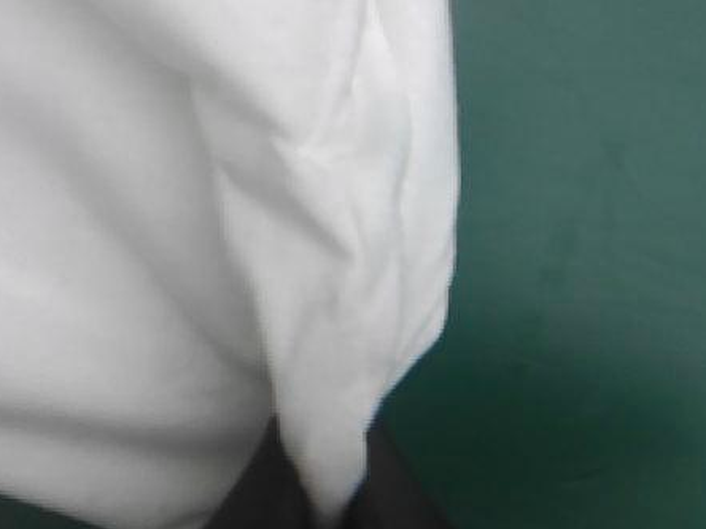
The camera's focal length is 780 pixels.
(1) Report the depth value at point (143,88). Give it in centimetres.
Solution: 10.6cm
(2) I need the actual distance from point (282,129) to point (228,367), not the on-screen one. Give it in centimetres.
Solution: 3.7cm
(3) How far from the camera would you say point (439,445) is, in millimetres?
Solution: 121mm
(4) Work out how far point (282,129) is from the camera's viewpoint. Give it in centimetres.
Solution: 10.2cm
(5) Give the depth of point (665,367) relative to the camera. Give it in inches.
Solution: 4.6in
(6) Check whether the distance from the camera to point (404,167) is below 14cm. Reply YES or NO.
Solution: YES
